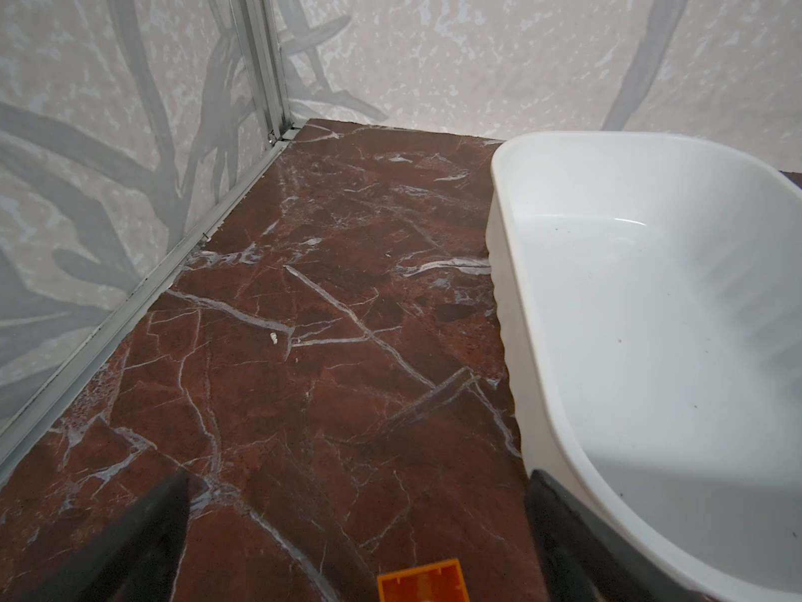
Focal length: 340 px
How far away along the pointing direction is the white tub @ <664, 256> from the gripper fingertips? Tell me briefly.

0.167m along the approach axis.

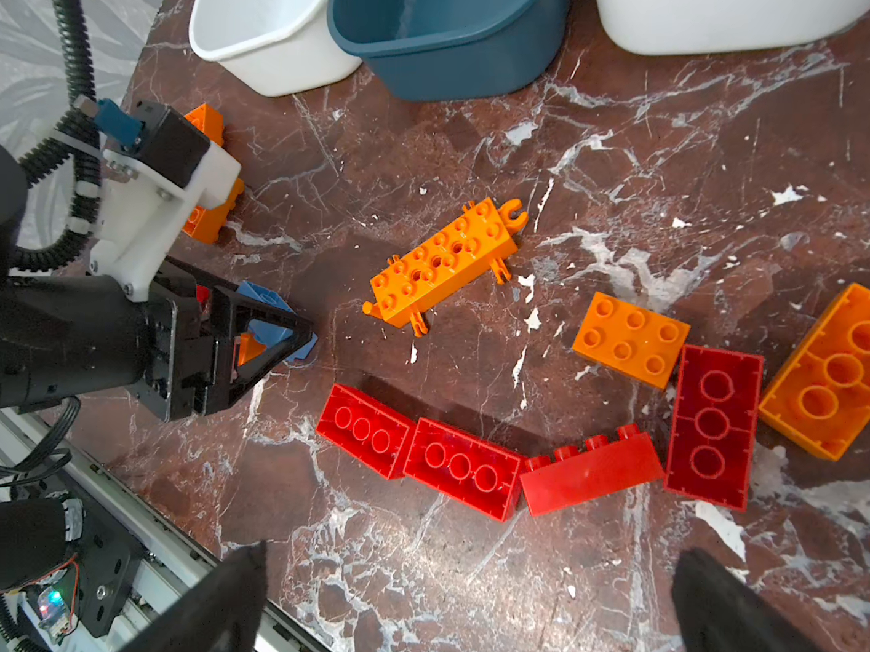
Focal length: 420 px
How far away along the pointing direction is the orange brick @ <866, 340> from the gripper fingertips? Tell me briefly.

0.091m along the approach axis.

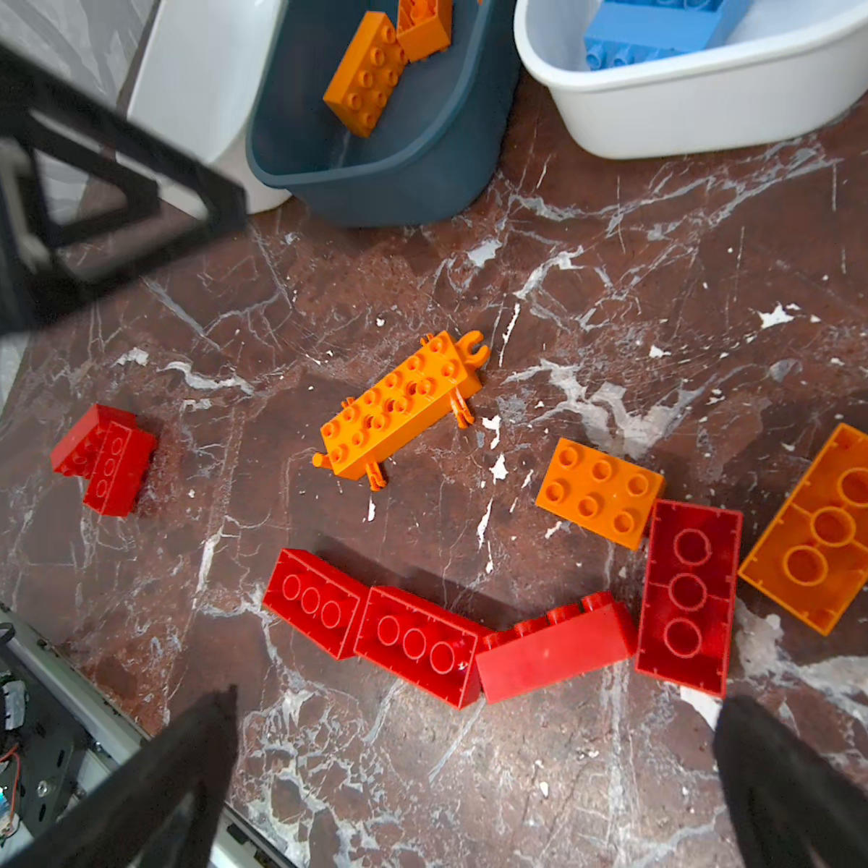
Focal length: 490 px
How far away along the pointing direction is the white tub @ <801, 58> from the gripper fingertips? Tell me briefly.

0.158m along the approach axis.

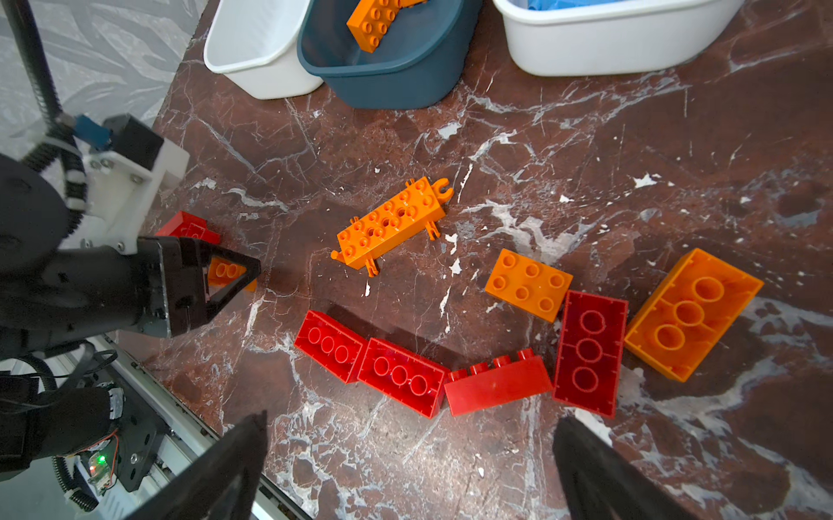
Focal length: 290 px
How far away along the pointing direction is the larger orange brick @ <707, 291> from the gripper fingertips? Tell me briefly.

0.077m along the approach axis.

